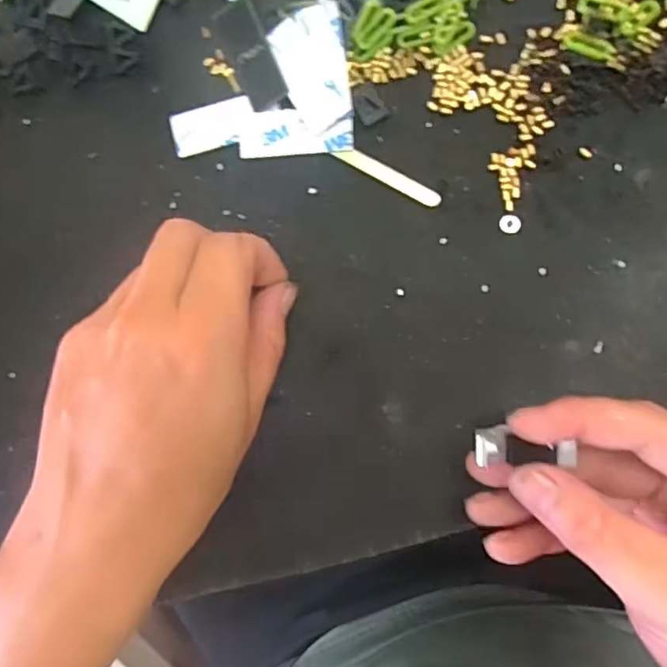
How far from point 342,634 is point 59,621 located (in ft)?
0.759

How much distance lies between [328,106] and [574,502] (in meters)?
0.190

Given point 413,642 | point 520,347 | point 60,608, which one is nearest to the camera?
point 60,608

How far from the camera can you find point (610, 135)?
0.243 metres

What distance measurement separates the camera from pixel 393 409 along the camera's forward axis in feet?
0.854

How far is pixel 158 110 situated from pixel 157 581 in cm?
20.5

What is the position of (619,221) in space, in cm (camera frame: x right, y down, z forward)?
(12.3, -4.8, 24.5)

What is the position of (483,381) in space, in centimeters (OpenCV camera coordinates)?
(6.7, 2.1, 25.5)

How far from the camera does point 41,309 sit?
288 millimetres

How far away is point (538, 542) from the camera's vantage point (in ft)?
0.757

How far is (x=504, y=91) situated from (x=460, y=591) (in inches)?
11.72

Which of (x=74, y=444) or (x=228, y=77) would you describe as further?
(x=228, y=77)

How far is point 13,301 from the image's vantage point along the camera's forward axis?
0.287 m

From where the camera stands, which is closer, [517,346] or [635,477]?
[635,477]

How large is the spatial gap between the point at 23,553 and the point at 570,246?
0.242 metres

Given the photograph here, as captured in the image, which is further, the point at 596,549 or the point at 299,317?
the point at 299,317

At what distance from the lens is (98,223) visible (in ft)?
0.910

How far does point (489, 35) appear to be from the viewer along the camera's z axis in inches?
9.73

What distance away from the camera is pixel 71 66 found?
26.9 centimetres

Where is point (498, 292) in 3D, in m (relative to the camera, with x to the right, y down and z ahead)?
(0.073, -0.018, 0.253)

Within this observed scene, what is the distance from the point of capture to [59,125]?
27.6 centimetres

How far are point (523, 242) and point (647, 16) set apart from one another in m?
0.104

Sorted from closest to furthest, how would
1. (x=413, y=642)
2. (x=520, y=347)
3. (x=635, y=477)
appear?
(x=635, y=477) → (x=520, y=347) → (x=413, y=642)
